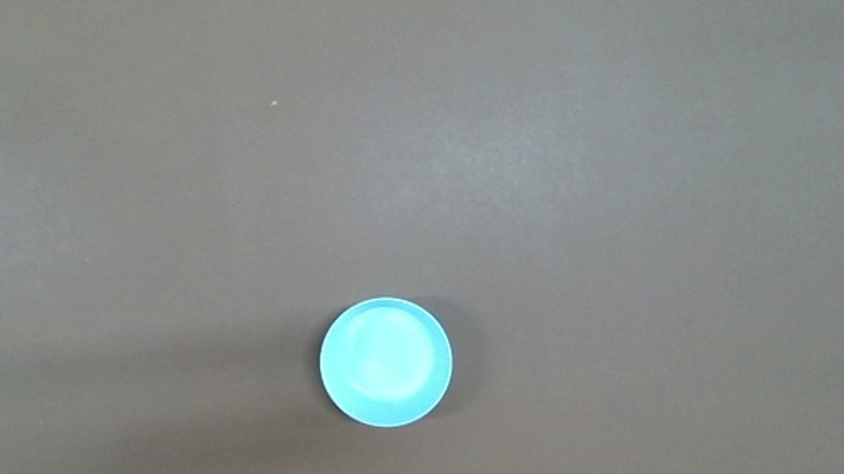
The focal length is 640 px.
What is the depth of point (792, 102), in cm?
56.8
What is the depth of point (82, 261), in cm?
62.7
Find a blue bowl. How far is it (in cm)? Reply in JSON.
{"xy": [386, 361], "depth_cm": 61.5}
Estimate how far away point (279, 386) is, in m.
0.634
